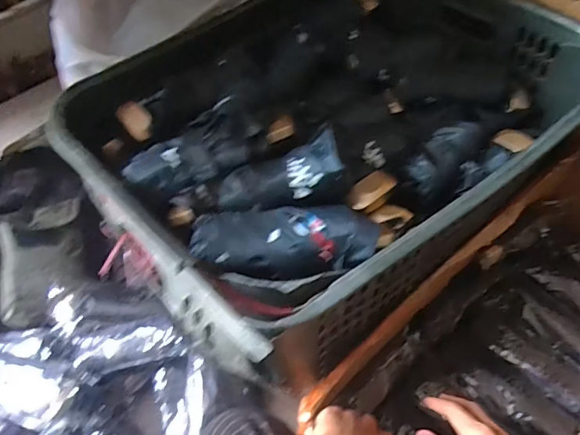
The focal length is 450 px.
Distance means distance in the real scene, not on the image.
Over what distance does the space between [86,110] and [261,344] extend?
32.9 centimetres

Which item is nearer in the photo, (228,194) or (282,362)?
(228,194)

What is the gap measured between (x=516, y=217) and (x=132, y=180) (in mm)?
460

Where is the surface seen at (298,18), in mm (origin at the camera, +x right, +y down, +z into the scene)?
(13, -310, 703)

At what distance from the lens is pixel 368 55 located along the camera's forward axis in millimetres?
596

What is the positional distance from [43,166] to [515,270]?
0.69m

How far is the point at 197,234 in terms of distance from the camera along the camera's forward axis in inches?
14.96

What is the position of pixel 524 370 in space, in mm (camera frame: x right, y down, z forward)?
(277, 181, 535)

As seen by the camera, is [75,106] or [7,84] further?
[7,84]

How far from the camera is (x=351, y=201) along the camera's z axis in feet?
1.42

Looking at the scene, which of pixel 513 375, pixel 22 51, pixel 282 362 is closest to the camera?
pixel 282 362

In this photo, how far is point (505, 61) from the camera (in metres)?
0.59

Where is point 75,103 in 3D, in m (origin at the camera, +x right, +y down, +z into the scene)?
(-0.224, -0.119, 0.472)

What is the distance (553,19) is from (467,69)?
105 mm

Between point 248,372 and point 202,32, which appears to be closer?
point 248,372

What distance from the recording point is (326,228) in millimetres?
380

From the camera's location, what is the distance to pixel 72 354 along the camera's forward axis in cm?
59.5

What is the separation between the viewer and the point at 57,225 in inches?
25.23

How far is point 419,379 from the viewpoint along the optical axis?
56.1 centimetres

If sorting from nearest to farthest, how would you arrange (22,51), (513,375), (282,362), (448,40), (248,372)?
(248,372) < (282,362) < (513,375) < (448,40) < (22,51)

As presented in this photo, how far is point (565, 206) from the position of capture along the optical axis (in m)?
0.67

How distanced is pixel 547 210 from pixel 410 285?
31.3 cm

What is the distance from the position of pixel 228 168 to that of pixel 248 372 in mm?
179
